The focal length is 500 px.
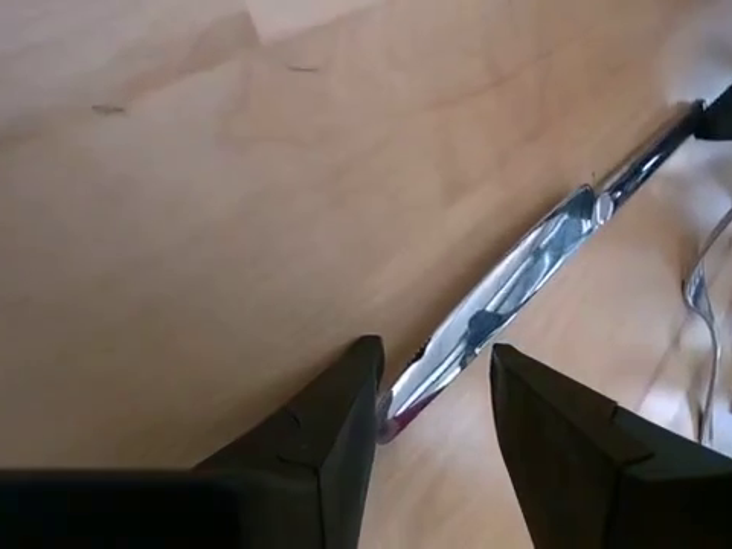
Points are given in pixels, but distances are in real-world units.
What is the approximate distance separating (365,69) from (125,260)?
0.06 meters

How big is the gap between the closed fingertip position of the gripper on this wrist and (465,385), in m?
0.02

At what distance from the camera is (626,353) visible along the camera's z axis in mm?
183

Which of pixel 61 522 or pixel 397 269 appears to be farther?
pixel 397 269

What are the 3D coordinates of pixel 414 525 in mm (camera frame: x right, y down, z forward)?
(12, 60, 117)

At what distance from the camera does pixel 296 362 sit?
9.1 centimetres

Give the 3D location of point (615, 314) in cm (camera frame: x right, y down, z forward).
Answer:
(9.1, 1.5, 17.5)

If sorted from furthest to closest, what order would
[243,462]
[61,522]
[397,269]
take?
[397,269]
[243,462]
[61,522]

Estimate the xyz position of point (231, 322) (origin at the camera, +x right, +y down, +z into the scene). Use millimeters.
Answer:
(-22, 8, 83)

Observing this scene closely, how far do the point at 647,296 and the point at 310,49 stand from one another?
0.17m

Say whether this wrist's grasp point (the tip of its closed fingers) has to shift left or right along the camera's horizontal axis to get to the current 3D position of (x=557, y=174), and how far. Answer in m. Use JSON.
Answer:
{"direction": "right", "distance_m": 0.040}

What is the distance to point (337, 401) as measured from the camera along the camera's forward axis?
0.07 m

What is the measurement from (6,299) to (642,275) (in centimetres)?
19.6

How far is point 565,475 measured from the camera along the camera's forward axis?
0.235 ft

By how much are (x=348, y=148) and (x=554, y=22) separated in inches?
3.23

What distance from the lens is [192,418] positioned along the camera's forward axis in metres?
0.08

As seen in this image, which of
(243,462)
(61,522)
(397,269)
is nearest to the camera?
(61,522)

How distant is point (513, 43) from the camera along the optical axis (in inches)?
4.81

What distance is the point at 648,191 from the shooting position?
0.18 meters

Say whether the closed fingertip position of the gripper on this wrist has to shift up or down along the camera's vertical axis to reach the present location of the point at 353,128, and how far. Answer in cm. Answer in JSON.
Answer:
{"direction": "up", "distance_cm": 4.8}

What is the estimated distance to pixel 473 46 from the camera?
0.11 meters

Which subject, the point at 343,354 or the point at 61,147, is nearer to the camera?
the point at 61,147

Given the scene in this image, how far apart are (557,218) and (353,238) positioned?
2.57 inches

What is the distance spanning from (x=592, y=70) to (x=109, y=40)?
0.14 metres

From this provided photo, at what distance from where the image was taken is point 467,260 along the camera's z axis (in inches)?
4.65

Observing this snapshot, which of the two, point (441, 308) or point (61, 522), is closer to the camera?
point (61, 522)

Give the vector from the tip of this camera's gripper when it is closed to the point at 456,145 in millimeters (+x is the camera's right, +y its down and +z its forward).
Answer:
(6, -50, 3)
